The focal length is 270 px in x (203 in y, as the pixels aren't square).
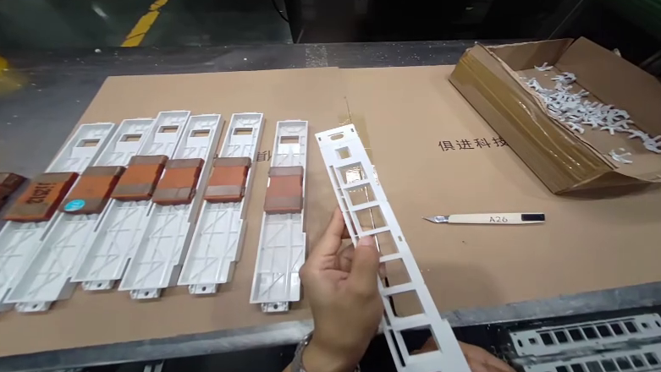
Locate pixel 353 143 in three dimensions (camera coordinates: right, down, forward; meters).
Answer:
(0.023, -0.058, 0.265)

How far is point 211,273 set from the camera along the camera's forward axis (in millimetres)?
333

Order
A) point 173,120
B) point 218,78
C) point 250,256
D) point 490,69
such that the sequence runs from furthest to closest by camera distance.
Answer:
point 218,78, point 173,120, point 490,69, point 250,256

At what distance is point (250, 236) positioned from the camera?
1.160 ft

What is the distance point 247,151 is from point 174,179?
4.17 inches

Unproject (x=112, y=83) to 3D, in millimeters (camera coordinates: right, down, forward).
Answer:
(-407, -256, 506)

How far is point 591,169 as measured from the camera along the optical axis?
1.001 feet

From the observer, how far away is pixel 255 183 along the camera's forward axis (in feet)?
1.276

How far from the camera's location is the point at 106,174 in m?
0.384

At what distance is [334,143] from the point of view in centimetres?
27.2

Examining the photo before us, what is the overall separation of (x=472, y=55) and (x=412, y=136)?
221 mm

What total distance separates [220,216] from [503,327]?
60.1cm

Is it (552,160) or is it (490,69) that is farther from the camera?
(490,69)

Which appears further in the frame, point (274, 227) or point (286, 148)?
point (286, 148)

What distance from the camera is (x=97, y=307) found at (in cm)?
33.3

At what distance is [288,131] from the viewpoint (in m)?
0.427

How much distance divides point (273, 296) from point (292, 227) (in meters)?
0.095

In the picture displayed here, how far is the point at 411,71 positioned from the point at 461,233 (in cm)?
41.4

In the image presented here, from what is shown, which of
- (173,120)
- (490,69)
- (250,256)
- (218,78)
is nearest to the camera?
(250,256)

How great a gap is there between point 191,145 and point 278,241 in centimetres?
24.5

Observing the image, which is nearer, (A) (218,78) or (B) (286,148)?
(B) (286,148)

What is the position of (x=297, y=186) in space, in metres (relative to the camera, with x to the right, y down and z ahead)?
(-0.043, -0.002, 0.358)

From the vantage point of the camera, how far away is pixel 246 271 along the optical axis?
33.7cm
